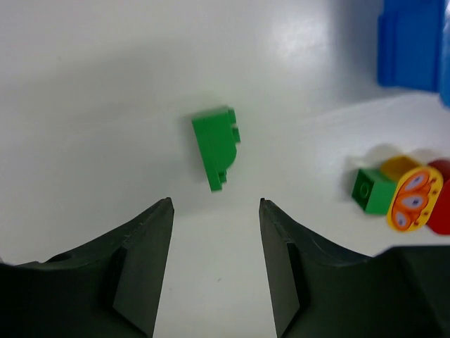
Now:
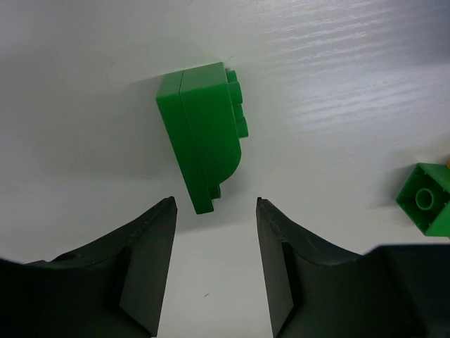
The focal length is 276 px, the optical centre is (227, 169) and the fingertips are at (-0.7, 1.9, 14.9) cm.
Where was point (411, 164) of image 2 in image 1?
[355, 168]
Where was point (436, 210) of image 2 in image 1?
[370, 195]
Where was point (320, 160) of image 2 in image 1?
[292, 162]
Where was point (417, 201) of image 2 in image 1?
[361, 193]
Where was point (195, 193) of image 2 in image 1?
[210, 176]
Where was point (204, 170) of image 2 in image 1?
[215, 160]
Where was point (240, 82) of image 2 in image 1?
[237, 114]
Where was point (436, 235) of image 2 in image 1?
[372, 213]
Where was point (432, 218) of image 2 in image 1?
[368, 201]
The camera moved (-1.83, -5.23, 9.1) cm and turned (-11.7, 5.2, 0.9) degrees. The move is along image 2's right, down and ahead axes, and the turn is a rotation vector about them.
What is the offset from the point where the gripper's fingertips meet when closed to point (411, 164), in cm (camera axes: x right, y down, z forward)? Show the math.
Same point in image 1: (355, 168)
Lens distortion: small
Corrected for the turn = (355, 168) rotated by (11.7, -5.2, -0.9) degrees = (328, 110)
Parallax in x = 328 - 411 = -83 px
Pixels from centre = 328 - 227 = 101 px
Depth = (focal length * move right - pixels from centre * move ahead) / parallax = (276 * (-1.83) - 101 * 9.1) / (-83) = (-505.08 - 919.1) / (-83) = -1424.18 / (-83) = 17.2 cm
Right of the camera = (x - centre x) * depth / focal length = (411 - 227) * 17.2 / 276 = 11.5 cm
Down from the camera = (y - centre y) * depth / focal length = (164 - 169) * 17.2 / 276 = -0.3 cm
Offset = (right, down, depth) - fingertips = (11.5, -0.3, 17.2) - (-0.7, 1.9, 14.9) = (12.2, -2.2, 2.3) cm
Between the fingers? no
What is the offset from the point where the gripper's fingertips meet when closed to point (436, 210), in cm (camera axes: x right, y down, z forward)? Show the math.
Same point in image 1: (370, 195)
Lens distortion: small
Corrected for the turn = (370, 195) rotated by (11.7, -5.2, -0.9) degrees = (340, 137)
Parallax in x = 340 - 436 = -96 px
Pixels from centre = 340 - 227 = 113 px
Depth = (focal length * move right - pixels from centre * move ahead) / parallax = (276 * (-1.83) - 113 * 9.1) / (-96) = (-505.08 - 1028.3) / (-96) = -1533.38 / (-96) = 16.0 cm
Right of the camera: about 12.3 cm
Down from the camera: about 2.4 cm
Offset = (right, down, depth) - fingertips = (12.3, 2.4, 16.0) - (-0.7, 1.9, 14.9) = (13.0, 0.5, 1.1) cm
Between the fingers? no
